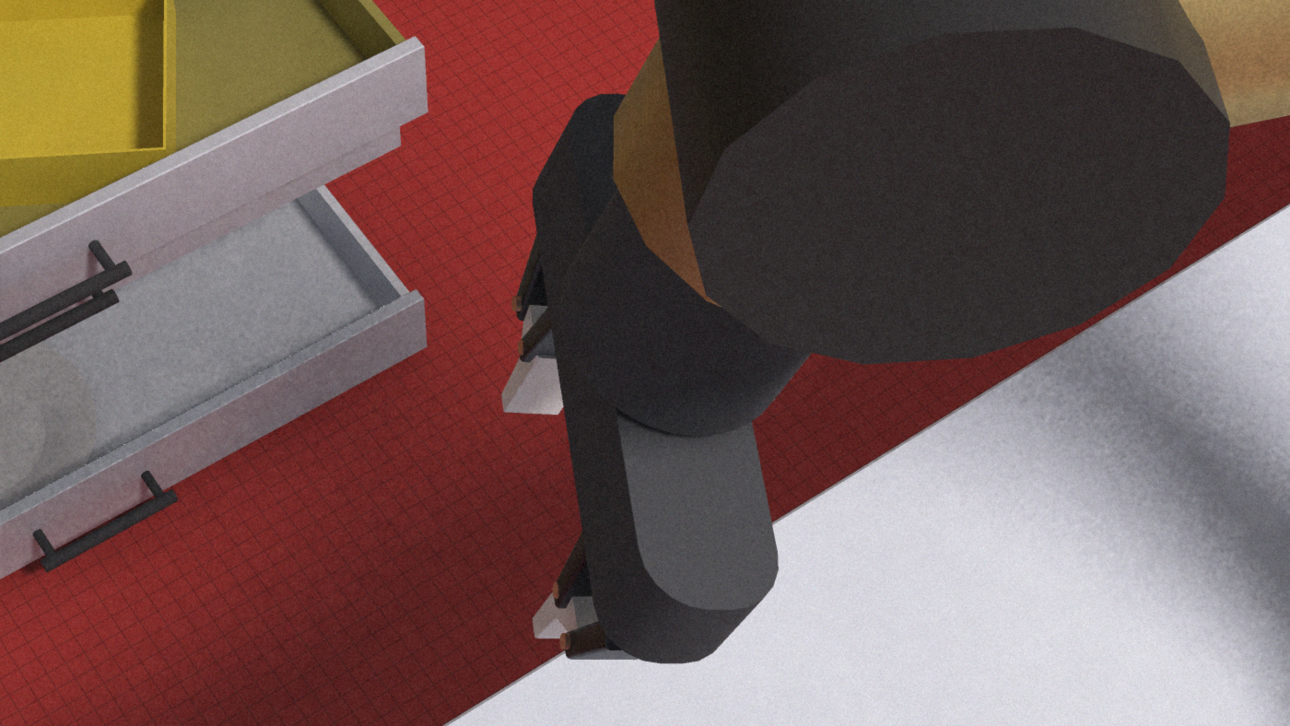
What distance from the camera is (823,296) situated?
18.10 inches

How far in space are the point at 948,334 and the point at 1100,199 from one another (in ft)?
0.163

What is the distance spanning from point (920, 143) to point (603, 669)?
24.50 inches

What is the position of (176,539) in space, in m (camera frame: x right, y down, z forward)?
(-0.378, 0.142, 1.830)

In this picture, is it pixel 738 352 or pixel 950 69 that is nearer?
pixel 950 69

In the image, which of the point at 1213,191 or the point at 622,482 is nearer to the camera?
the point at 1213,191

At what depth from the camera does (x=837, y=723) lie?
1.004 m

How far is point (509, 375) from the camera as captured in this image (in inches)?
76.06

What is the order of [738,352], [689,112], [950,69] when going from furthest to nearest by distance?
1. [738,352]
2. [689,112]
3. [950,69]

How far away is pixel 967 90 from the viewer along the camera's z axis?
410 millimetres

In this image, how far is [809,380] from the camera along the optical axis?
6.372 feet

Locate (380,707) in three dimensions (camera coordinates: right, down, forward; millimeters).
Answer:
(-205, 266, 1756)

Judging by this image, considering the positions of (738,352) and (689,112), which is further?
(738,352)

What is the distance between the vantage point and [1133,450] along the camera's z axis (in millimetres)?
1091

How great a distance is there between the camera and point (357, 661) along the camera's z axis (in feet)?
5.829

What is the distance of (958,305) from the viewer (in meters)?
0.468

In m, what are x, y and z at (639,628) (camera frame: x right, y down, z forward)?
(-0.001, 0.065, 0.556)

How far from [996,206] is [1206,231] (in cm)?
167.2

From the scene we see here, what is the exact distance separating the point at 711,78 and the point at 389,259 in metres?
1.586

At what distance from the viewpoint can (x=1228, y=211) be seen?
6.777 ft

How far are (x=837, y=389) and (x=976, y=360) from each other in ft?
0.416

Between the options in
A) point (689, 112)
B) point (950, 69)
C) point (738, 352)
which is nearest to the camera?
point (950, 69)

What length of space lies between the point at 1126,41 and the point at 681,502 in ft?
0.631
